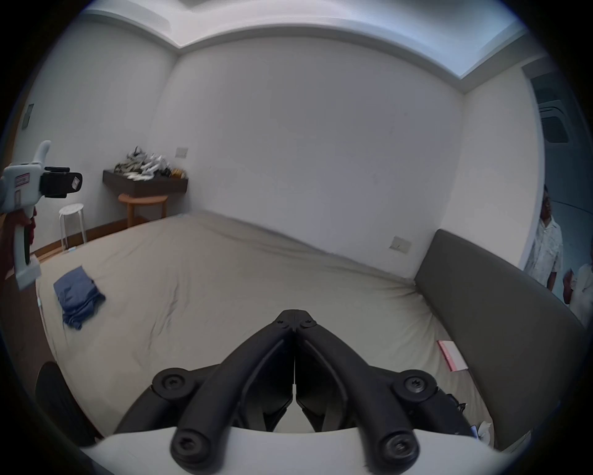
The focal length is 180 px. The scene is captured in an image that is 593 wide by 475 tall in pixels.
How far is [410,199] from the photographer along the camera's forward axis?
1145 mm

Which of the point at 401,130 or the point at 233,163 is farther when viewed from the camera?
the point at 233,163

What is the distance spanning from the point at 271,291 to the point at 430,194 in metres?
1.35

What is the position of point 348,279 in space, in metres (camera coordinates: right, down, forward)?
(0.322, 0.256, 1.039)

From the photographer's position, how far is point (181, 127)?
1.32 meters

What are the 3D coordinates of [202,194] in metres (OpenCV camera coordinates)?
(-0.890, -0.407, 1.470)

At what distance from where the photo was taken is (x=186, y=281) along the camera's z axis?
0.61 m

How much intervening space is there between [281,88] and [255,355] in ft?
5.37

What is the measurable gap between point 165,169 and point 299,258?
4.614 ft

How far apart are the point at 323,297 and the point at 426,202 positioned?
1104 millimetres

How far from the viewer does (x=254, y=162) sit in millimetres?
1305

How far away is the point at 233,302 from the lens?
0.60 metres

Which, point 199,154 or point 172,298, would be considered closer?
point 172,298

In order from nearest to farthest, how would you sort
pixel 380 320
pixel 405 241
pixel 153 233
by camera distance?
pixel 380 320
pixel 153 233
pixel 405 241

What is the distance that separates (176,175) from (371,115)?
177.6cm

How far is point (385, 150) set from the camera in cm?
109.3

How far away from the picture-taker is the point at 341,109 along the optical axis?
3.507ft

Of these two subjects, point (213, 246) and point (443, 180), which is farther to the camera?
point (443, 180)

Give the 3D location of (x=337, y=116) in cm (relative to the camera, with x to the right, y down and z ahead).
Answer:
(30.6, -91.5, 109.2)

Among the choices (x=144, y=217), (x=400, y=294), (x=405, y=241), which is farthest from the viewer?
(x=144, y=217)

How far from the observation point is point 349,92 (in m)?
1.01

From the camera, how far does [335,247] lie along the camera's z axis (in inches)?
53.70

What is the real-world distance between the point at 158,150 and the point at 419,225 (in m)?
2.75
